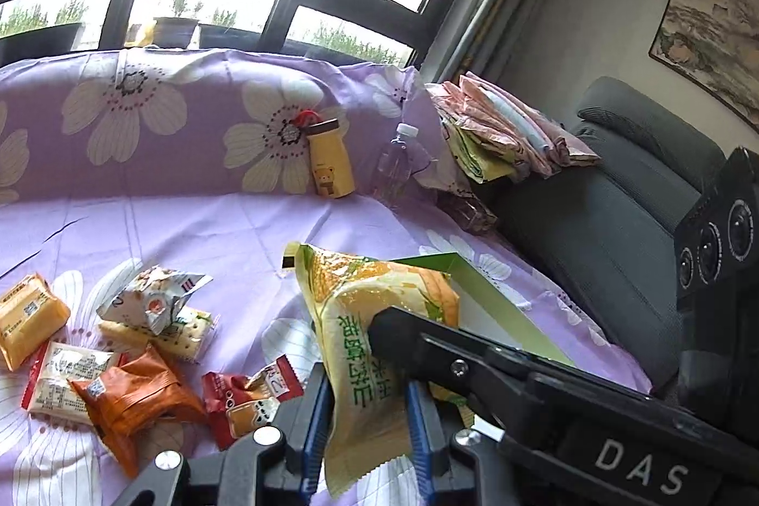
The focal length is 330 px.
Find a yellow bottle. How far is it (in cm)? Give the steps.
Location: (331, 165)
Opposite edges: (310, 163), (348, 154)
Span in pixels = √((348 − 310)² + (163 − 154)²) = 39 px
True span ≈ 6.8 cm
Depth = focal length × true span ÷ span in pixels = 330 × 6.8 ÷ 39 = 57.5 cm
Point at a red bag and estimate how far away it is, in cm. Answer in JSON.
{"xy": [244, 402], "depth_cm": 22.2}
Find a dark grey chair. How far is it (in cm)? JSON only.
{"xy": [619, 206], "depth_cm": 69.3}
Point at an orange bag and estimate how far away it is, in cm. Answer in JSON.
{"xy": [135, 397], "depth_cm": 16.4}
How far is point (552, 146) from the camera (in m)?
0.67
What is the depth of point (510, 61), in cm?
114.6
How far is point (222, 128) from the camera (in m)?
0.45
